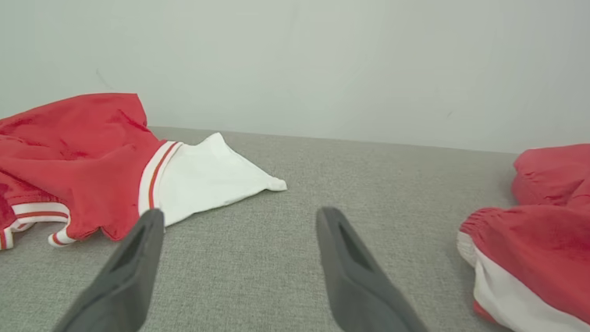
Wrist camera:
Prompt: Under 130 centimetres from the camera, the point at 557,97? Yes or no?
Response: yes

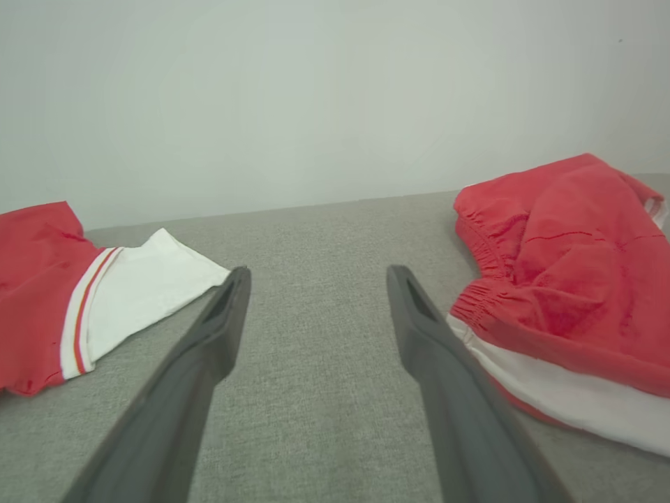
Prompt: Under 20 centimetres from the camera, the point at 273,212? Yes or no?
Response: no

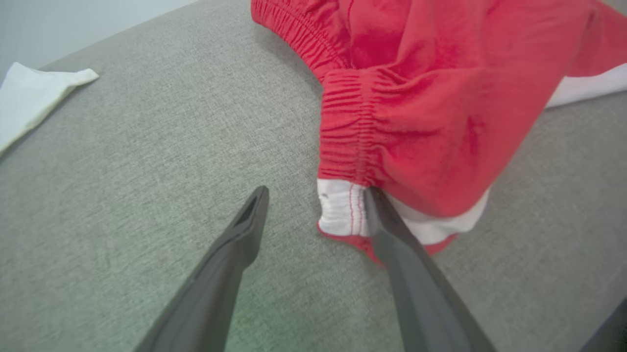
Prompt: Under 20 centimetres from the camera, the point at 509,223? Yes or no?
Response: yes

